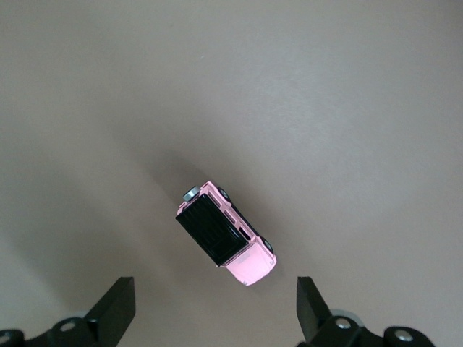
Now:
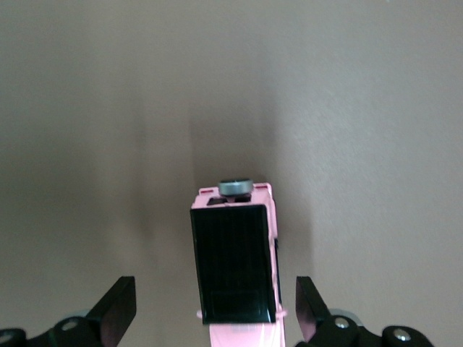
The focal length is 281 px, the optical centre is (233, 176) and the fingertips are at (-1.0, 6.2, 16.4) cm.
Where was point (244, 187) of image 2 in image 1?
[194, 191]
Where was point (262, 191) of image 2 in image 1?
[206, 186]
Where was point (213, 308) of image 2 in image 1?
[216, 255]
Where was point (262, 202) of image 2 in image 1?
[206, 192]
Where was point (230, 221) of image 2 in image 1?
[194, 210]
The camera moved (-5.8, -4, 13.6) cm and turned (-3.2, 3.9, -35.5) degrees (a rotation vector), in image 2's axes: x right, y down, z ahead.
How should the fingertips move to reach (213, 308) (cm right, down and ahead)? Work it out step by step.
Same point in image 1: (216, 255)
Lens distortion: small
Corrected for the turn = (216, 255) rotated by (3.2, -3.9, 35.5) degrees = (160, 210)
Disparity in y = 210 - 308 = -98 px
Pixels from centre = 210 - 176 = 34 px
Depth = (focal length * move down - pixels from centre * move ahead) / disparity = (281 * (-4) - 34 * 13.6) / (-98) = (-1124 - 462.4) / (-98) = -1586.4 / (-98) = 16.2 cm
Right of the camera = (x - centre x) * depth / focal length = (213 - 233) * 16.2 / 281 = -1.2 cm
Down from the camera = (y - centre y) * depth / focal length = (308 - 176) * 16.2 / 281 = 7.6 cm
Offset = (right, down, depth) - fingertips = (-1.2, 7.6, 16.2) - (-1.0, 6.2, 16.4) = (-0.2, 1.4, -0.2) cm
Is that point where the fingertips would close? maybe
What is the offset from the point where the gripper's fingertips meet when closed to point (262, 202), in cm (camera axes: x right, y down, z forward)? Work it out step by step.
Same point in image 1: (206, 192)
Lens distortion: small
Corrected for the turn = (206, 192) rotated by (3.2, -3.9, 35.5) degrees = (188, 153)
Disparity in x = 188 - 262 = -74 px
Pixels from centre = 188 - 233 = -45 px
Depth = (focal length * move right - pixels from centre * move ahead) / disparity = (281 * (-5.8) - (-45) * 13.6) / (-74) = (-1629.8 - (-612)) / (-74) = -1017.8 / (-74) = 13.8 cm
Right of the camera = (x - centre x) * depth / focal length = (262 - 233) * 13.8 / 281 = 1.4 cm
Down from the camera = (y - centre y) * depth / focal length = (202 - 176) * 13.8 / 281 = 1.3 cm
Offset = (right, down, depth) - fingertips = (1.4, 1.3, 13.8) - (-1.0, 6.2, 16.4) = (2.4, -4.9, -2.6) cm
Is that point where the fingertips would close? no
